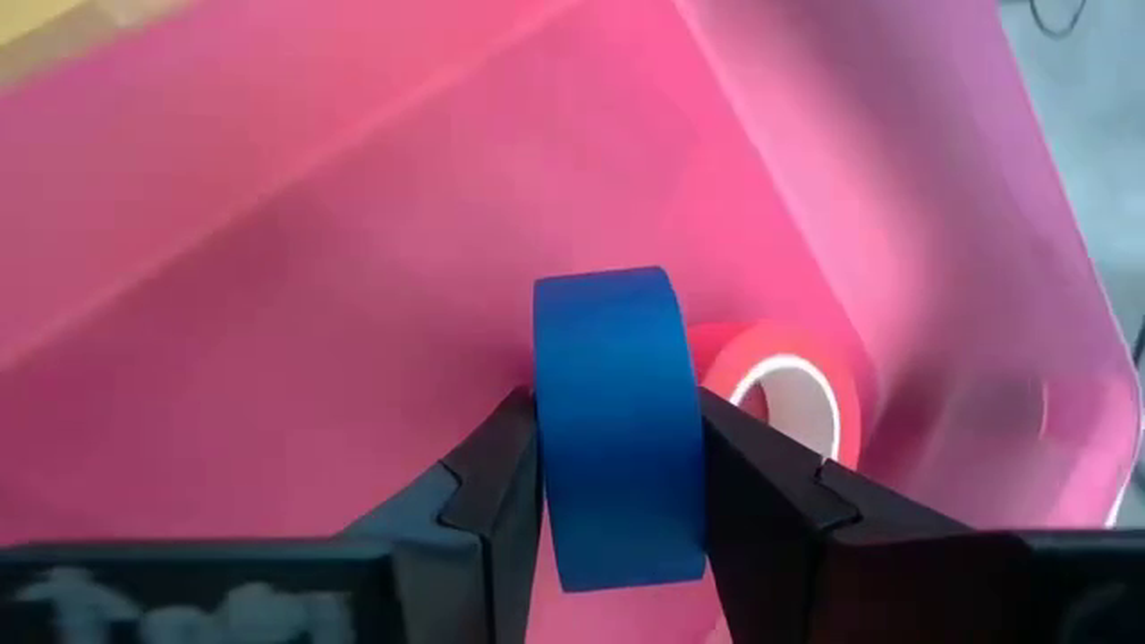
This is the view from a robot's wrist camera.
At its longest, the blue tape roll measures roughly 5.4 centimetres.
The blue tape roll measures 2.4 centimetres across.
The camera depth at the blue tape roll is 9.0 centimetres.
